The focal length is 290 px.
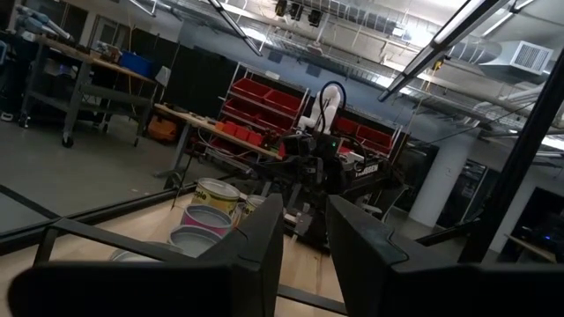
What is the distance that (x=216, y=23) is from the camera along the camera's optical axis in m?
4.764

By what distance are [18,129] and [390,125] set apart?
479.8 cm

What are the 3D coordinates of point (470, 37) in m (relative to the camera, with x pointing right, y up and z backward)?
(1.921, 1.278, -2.912)

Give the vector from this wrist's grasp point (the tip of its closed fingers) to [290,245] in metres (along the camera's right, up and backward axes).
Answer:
(0.006, -0.188, -0.595)

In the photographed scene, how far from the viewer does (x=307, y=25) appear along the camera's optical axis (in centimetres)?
412.0

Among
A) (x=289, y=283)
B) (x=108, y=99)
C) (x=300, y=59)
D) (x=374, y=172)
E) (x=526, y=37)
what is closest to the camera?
(x=289, y=283)

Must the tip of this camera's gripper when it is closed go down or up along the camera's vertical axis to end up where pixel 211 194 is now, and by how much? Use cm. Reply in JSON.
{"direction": "down", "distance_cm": 3.1}

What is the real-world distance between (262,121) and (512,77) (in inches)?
109.07

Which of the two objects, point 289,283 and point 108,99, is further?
point 108,99

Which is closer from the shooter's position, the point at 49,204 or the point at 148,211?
the point at 148,211

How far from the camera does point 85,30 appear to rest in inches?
171.84

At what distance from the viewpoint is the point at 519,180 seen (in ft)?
2.076

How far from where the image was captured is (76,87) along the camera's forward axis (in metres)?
3.144

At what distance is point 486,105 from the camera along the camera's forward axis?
396.1 cm

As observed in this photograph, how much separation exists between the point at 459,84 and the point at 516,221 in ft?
7.725

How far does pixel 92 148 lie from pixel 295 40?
10.689 ft

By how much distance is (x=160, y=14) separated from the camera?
4763 millimetres

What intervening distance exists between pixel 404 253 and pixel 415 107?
5016mm

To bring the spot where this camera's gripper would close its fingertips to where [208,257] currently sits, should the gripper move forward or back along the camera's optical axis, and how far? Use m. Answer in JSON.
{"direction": "back", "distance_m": 0.049}

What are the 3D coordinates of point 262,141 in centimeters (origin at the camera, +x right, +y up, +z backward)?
(-24.7, 22.5, -324.0)

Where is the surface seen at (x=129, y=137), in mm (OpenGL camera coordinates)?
(-2385, 363, -4396)

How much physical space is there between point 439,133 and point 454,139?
24.0cm

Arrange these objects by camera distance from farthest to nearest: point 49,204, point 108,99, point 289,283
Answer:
point 108,99 > point 49,204 > point 289,283

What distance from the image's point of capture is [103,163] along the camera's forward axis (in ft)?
9.816

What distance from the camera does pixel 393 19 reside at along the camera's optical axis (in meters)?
3.276

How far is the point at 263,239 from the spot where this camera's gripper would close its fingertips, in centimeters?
4.3

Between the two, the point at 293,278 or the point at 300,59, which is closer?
the point at 293,278
